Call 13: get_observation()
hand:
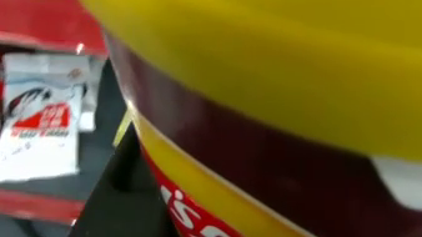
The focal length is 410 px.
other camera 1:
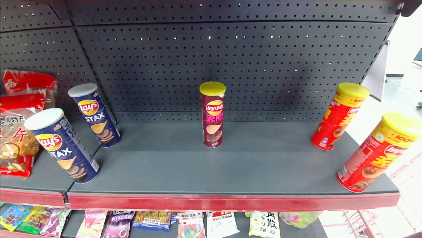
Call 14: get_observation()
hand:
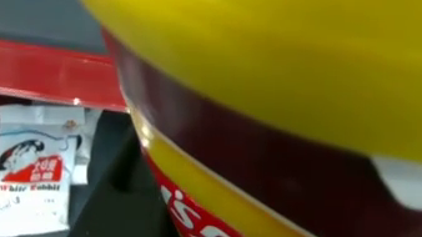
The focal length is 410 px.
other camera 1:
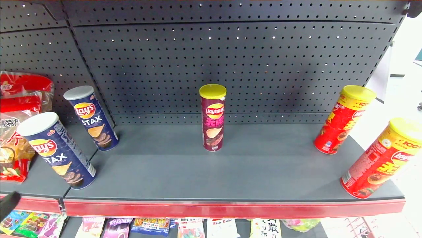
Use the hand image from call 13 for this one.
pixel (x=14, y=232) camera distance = 100.0 cm
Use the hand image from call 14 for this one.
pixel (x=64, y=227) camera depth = 63.6 cm
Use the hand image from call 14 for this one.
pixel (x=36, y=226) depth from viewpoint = 63.1 cm
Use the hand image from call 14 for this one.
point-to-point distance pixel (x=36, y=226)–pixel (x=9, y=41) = 41.1 cm
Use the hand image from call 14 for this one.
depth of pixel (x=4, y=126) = 69.0 cm
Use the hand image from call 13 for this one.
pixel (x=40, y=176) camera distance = 65.1 cm
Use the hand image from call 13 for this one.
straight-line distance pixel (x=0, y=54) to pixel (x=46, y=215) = 31.2 cm
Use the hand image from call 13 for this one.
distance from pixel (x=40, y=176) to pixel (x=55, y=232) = 40.0 cm
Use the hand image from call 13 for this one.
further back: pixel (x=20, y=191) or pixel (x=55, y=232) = Pixel (x=55, y=232)
